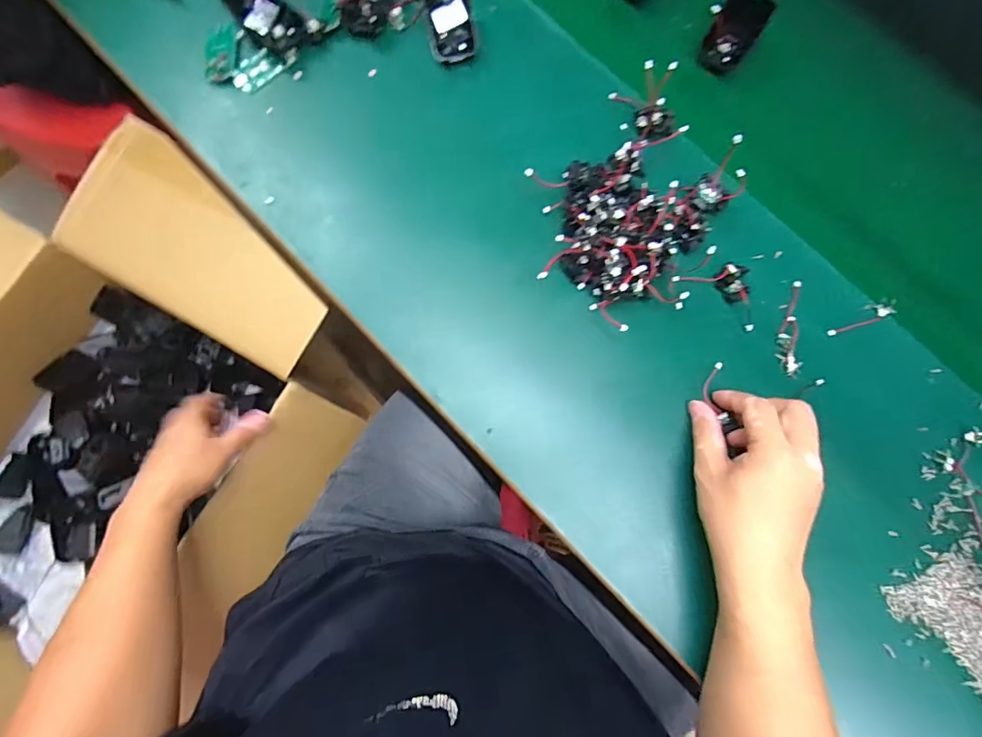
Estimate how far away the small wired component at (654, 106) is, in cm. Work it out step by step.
Edges: (648, 59), (648, 145)
Real size ≈ 8.0 cm
Apparent size = 145 - 59 = 86 px
Focal length ≈ 480 px
Distance from the camera = focal length * real size / apparent size = 480 * 8.0 / 86 = 44.7 cm
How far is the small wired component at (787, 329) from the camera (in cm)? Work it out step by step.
Edges: (792, 282), (791, 377)
Real size ≈ 8.3 cm
Apparent size = sqrt((792 - 791)^2 + (377 - 282)^2) = 95 px
Distance from the camera = focal length * real size / apparent size = 480 * 8.3 / 95 = 41.9 cm
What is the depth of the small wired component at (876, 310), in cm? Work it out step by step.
Edges: (826, 334), (895, 303)
Real size ≈ 6.7 cm
Apparent size = sqrt((895 - 826)^2 + (334 - 303)^2) = 76 px
Distance from the camera = focal length * real size / apparent size = 480 * 6.7 / 76 = 42.3 cm
